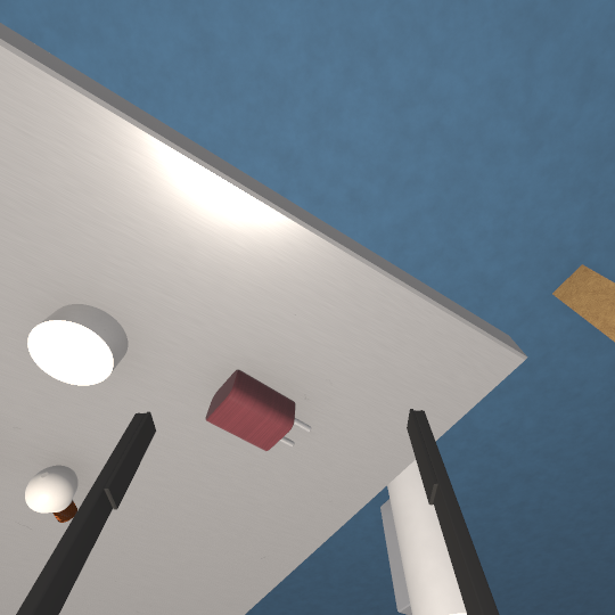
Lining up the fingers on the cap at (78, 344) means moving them 0.118 metres to the left and 0.003 metres up.
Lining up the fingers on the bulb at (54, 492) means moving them 0.171 metres to the left and 0.119 metres down.
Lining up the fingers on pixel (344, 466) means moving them 0.037 metres to the right and 0.129 metres down.
